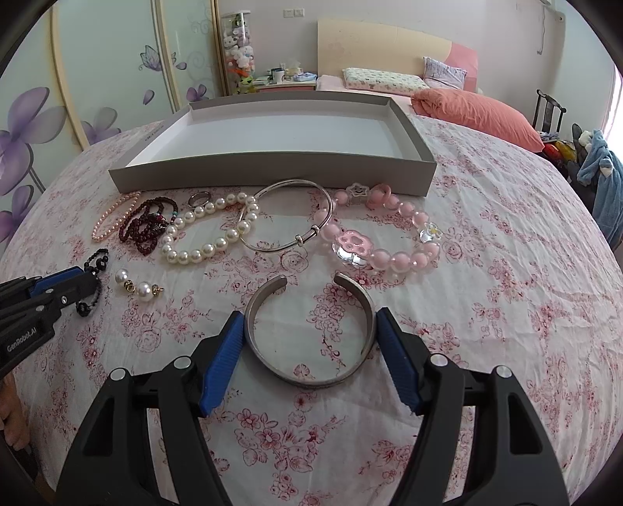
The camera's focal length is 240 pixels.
- How far does the empty grey tray located at (x=273, y=177) lie from the point of view of this shot? Reply in plain English.
- The empty grey tray located at (x=273, y=177) lies at roughly 18.7 centimeters from the camera.
- closer to camera: the spot at (x=464, y=132) or the spot at (x=264, y=381)? Reply in plain English.
- Checking the spot at (x=464, y=132) against the spot at (x=264, y=381), the one with less depth is the spot at (x=264, y=381).
- how far is it the empty grey tray located at (x=273, y=177) to the spot at (x=493, y=123)
Reply in plain English.
- The empty grey tray located at (x=273, y=177) and the spot at (x=493, y=123) sit about 121.5 centimeters from each other.
- Guess how far the spot at (x=374, y=158) is from the lens. Reply in plain English.
- Seen from the camera, the spot at (x=374, y=158) lies at a depth of 16.3 centimeters.
- Which would the camera see as farther away: the spot at (x=238, y=82) or the spot at (x=510, y=278)? Reply in plain English.
- Seen from the camera, of the spot at (x=238, y=82) and the spot at (x=510, y=278) the further one is the spot at (x=238, y=82).
- How much greater is the camera distance to the spot at (x=493, y=123) than to the spot at (x=126, y=290)? Reply in plain English.
- The front-to-back separation from the spot at (x=126, y=290) back to the spot at (x=493, y=123) is 63.9 centimeters.
- How distant is the spot at (x=126, y=290) from the spot at (x=264, y=381)? Reply in plain English.
- The straight-line distance between the spot at (x=264, y=381) and the spot at (x=126, y=290) is 12.0 centimeters.
